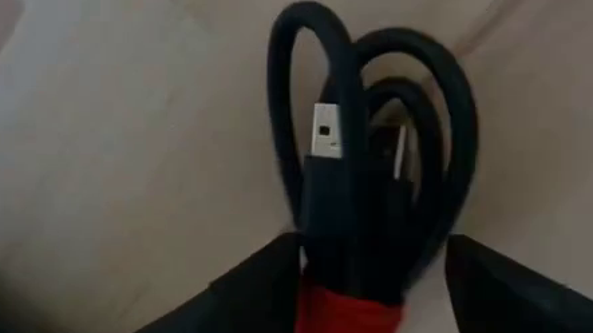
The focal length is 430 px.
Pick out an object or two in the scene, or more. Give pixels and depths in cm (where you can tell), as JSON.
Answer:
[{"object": "black coiled USB-C cable", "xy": [371, 190]}, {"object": "plug", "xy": [328, 137], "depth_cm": 9.4}]

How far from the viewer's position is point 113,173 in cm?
13.7

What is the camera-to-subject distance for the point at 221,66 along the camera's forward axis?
0.122 metres

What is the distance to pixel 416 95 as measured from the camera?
0.317 ft

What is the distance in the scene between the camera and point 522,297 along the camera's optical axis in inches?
2.62

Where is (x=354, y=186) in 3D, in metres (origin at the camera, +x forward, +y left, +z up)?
(0.090, -0.012, -0.004)

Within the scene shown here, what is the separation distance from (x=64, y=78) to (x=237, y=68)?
0.051m

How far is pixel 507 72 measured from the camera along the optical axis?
0.108 metres

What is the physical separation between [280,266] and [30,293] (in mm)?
115

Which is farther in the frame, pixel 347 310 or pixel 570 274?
pixel 570 274

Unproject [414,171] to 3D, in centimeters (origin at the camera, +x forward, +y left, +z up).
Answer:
(10.3, -2.9, -0.1)

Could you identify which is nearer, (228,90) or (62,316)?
(228,90)

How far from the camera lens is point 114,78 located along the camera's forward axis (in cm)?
12.9

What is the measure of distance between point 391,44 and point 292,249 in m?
0.050

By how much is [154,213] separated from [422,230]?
8.3 centimetres

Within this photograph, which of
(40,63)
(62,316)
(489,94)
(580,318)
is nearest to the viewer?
(580,318)

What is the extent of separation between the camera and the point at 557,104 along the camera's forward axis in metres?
0.107

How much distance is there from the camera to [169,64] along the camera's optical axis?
12.5 cm
